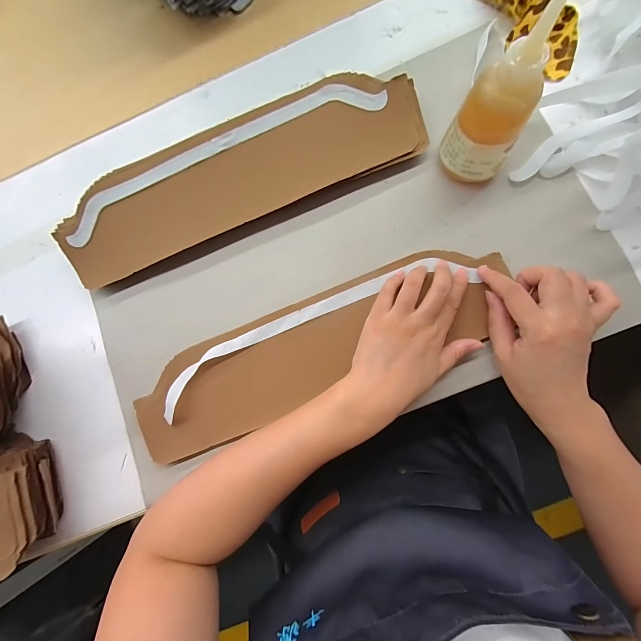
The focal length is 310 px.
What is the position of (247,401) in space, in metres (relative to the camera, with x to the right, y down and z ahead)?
(-0.078, 0.087, 0.331)

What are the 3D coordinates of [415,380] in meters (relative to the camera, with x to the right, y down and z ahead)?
(0.085, 0.054, 0.273)

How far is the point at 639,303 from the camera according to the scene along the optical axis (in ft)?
0.98

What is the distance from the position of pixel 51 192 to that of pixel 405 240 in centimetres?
44.7

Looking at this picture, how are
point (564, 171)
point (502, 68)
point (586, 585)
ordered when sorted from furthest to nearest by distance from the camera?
point (564, 171) > point (502, 68) > point (586, 585)

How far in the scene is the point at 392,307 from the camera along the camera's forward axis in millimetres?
286

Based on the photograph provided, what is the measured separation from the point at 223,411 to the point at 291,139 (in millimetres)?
307

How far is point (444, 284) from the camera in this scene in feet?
0.91

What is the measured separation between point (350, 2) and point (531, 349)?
0.45 meters

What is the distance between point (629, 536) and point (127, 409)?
19.76 inches

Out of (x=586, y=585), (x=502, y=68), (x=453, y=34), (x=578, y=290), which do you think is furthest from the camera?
(x=453, y=34)

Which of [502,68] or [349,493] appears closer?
[502,68]

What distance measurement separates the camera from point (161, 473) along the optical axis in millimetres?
327

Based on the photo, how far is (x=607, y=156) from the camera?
305 millimetres

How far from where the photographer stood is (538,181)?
32.5cm

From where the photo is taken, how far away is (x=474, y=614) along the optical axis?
0.19 metres

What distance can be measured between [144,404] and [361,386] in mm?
238

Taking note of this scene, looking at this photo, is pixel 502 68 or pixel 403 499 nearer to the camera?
pixel 502 68

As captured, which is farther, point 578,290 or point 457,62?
point 457,62

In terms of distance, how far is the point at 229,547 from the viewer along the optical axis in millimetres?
258

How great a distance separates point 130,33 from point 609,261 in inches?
25.02

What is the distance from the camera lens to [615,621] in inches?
7.16

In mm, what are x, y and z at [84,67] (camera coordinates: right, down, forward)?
(-309, -332, 401)
